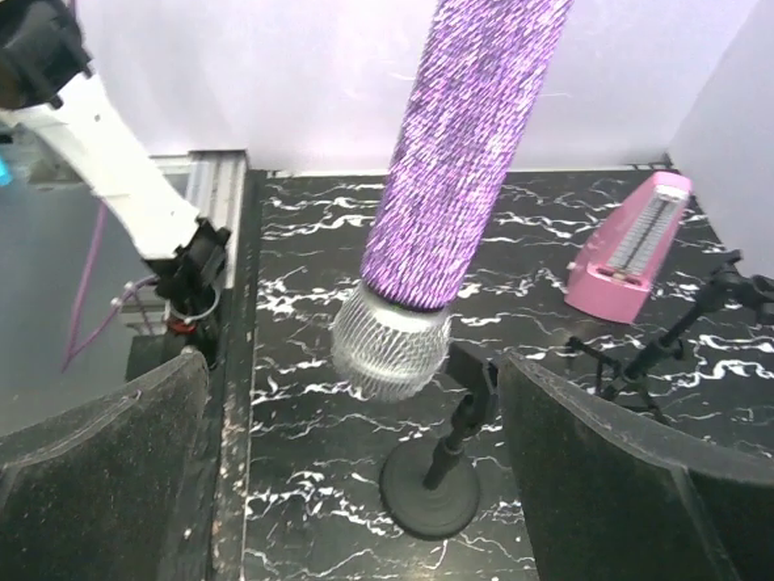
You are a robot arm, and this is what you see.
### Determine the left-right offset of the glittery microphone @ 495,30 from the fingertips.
44 mm right, roughly.

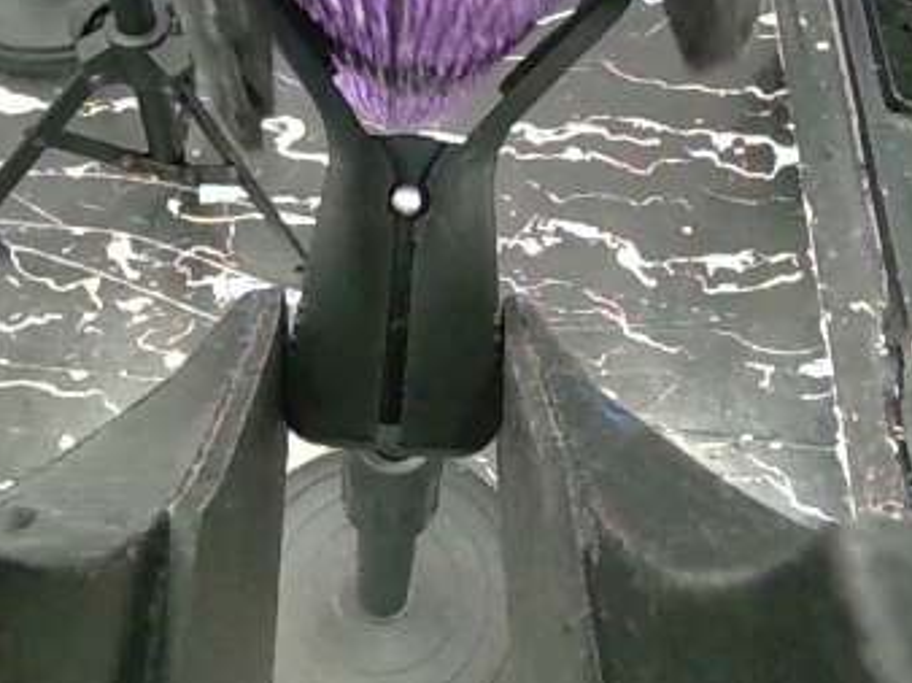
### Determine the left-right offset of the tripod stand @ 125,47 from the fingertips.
97 mm left, roughly.

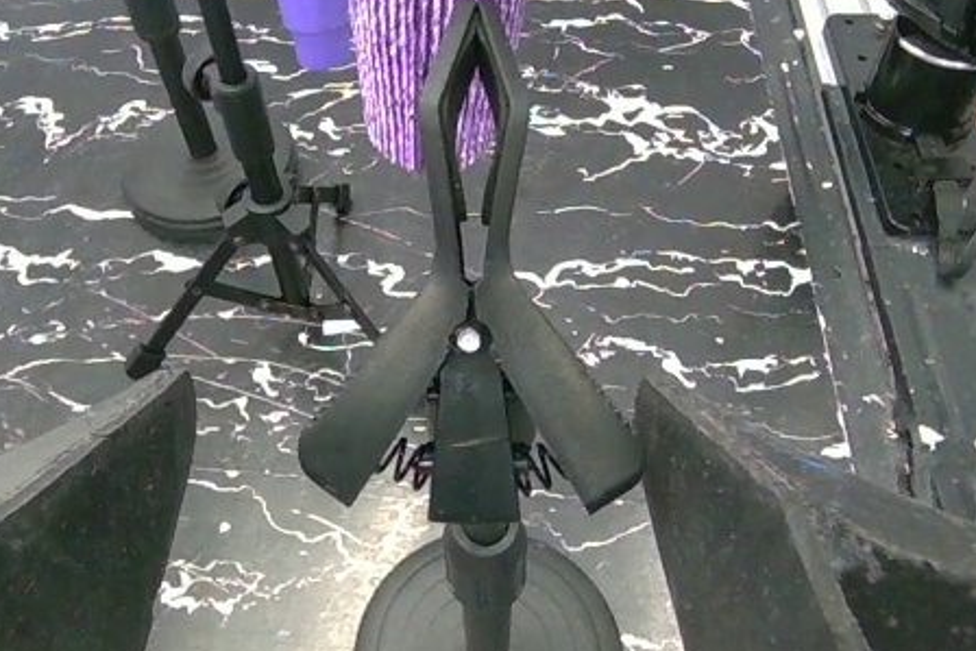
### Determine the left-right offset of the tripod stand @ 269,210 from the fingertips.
68 mm left, roughly.

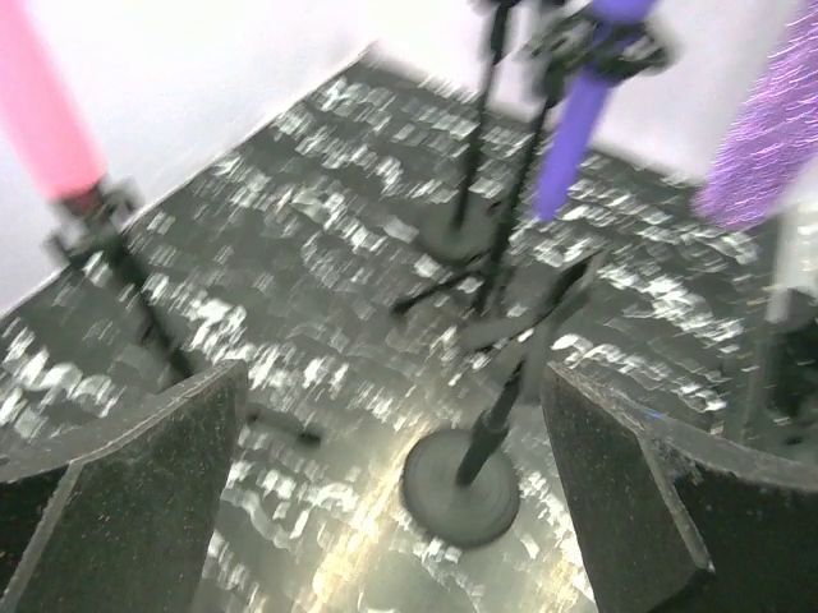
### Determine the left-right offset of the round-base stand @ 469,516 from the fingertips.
64 mm right, roughly.

